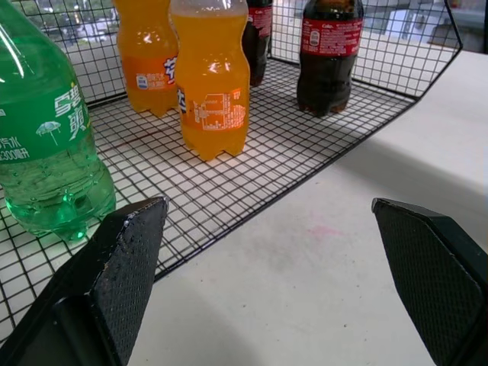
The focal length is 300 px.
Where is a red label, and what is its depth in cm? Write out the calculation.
Position in the image: (324, 37)
Edge pixels: (302, 36), (359, 38)
Size in the image = sqrt((359 - 302)^2 + (38 - 36)^2) = 57 px
Actual size: about 5.6 cm
Distance from the camera = focal length * actual size / size in the image = 300 * 5.6 / 57 = 29.5 cm
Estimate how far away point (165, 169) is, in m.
0.26
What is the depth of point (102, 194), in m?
0.20
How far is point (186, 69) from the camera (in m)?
0.23
